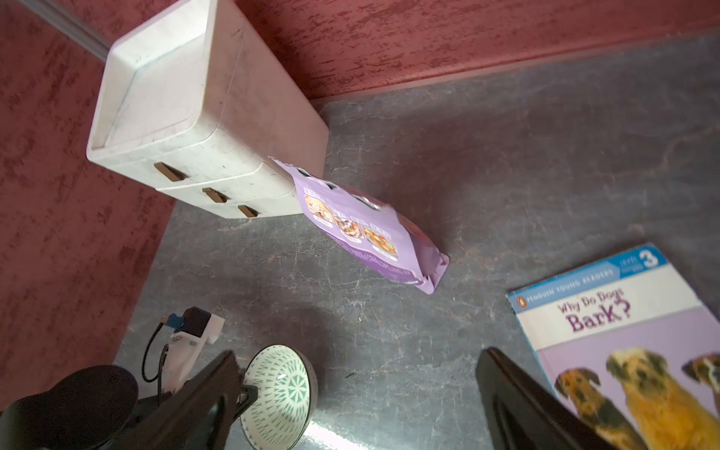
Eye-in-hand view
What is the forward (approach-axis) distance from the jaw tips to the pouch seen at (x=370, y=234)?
16.2 cm.
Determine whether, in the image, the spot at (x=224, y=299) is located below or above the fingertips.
Above.
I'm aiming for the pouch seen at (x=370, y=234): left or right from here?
Right.
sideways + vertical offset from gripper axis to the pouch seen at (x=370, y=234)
1.3 cm right, 3.9 cm down.
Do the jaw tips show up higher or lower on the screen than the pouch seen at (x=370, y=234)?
Lower.
